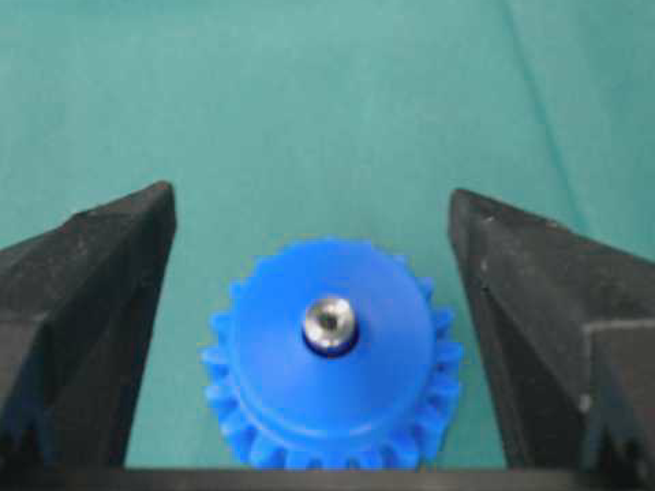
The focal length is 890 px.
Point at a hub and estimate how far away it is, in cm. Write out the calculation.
Pixel: (328, 321)
Opposite edges: (330, 298), (330, 358)
Span in the image = 358 - 298 = 60 px
Physical span ≈ 1.4 cm
Depth = focal length * physical span / span in the image = 890 * 1.4 / 60 = 20.8 cm
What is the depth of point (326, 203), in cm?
27.3
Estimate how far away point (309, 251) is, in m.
0.217
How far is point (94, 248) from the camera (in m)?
0.118
